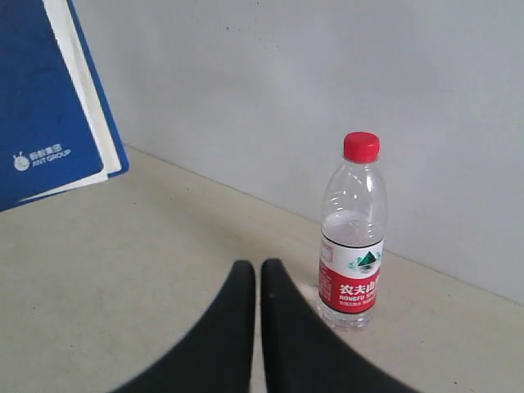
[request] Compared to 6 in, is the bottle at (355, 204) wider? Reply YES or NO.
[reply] NO
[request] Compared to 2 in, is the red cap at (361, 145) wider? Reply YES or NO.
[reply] NO
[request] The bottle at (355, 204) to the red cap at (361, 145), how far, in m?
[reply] approx 0.062 m
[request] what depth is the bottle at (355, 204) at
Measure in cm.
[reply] Around 39.9 cm.
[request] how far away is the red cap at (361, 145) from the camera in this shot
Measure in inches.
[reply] The red cap at (361, 145) sits about 14.7 in away.
